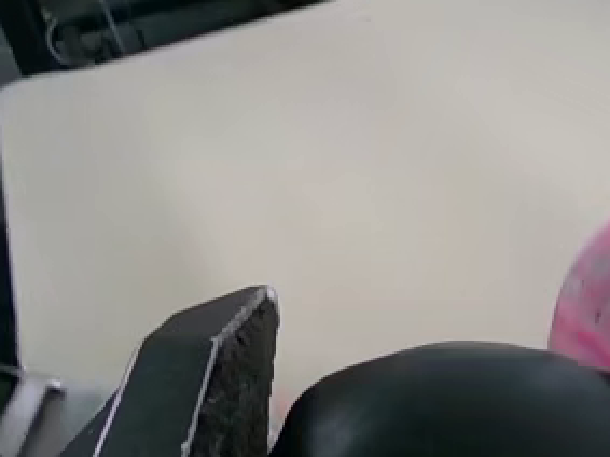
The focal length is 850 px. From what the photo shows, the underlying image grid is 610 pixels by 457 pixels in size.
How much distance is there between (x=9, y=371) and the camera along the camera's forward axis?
32.0 cm

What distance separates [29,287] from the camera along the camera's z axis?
54.8cm

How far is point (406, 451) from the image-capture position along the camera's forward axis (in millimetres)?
73

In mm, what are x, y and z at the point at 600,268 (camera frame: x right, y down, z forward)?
(108, 15, 301)

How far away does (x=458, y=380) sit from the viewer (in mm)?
80

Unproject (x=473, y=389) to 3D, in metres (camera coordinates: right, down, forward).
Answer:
(0.016, 0.015, 0.079)

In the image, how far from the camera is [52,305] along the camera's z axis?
0.53 m

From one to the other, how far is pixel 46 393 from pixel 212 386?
265mm

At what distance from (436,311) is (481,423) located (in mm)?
392

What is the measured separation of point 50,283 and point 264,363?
481mm

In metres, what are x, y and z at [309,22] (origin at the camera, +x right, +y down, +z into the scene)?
(0.005, -0.195, 0.812)

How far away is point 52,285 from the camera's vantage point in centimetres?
54.6

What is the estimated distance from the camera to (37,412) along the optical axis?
0.31 metres

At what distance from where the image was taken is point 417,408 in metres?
0.08

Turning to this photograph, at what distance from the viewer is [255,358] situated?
88mm
